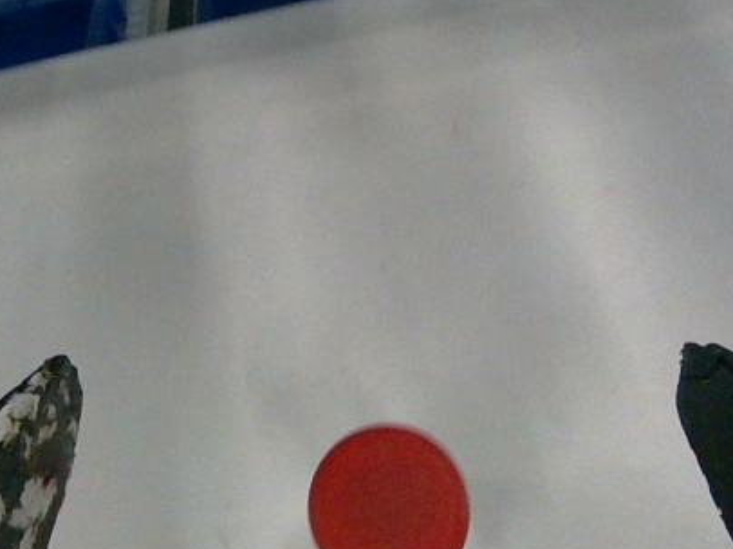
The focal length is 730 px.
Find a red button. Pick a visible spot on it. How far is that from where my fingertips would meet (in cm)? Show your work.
Where the fingertips would meet: at (383, 377), depth ≈ 10.0 cm
Red button: at (389, 508), depth ≈ 17.1 cm
Ahead = object depth - fingertip depth = 17.1 - 10.0 = 7.1 cm
Right of the fingertips ≈ 0.7 cm
Down from the fingertips ≈ 4.7 cm
Distance = √(ahead² + right² + down²) = √(7.1² + 0.7² + 4.7²) = 8.5 cm
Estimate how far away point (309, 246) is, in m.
0.31
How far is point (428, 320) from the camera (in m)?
0.28
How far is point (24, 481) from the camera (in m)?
0.08
